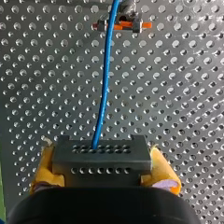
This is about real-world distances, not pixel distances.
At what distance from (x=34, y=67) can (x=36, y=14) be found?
0.222 ft

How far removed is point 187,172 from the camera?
42.5 cm

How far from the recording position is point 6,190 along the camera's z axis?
0.464 metres

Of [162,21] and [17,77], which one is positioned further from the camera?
[17,77]

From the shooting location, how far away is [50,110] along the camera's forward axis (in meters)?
0.399

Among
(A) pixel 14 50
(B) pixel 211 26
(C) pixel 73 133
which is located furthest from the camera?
(C) pixel 73 133

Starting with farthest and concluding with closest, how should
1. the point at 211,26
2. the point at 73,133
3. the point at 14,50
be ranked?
the point at 73,133, the point at 14,50, the point at 211,26

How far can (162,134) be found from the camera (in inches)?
15.89

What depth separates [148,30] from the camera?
0.348 m

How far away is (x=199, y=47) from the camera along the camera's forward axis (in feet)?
1.156

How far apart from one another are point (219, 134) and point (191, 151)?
0.044 m

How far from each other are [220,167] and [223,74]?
140 mm

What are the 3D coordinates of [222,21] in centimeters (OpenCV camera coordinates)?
(12.8, -10.6, 33.9)

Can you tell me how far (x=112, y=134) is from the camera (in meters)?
0.408

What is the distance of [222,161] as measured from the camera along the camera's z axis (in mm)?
413

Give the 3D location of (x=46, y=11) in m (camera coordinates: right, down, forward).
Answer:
(-0.082, -0.124, 0.348)

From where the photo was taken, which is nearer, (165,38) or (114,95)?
(165,38)

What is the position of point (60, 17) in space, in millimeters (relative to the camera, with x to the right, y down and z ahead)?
(-64, -117, 349)

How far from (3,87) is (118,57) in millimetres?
168

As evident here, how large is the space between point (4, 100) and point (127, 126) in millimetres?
181

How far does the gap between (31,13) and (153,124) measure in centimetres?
21.7

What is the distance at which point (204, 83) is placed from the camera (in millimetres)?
370
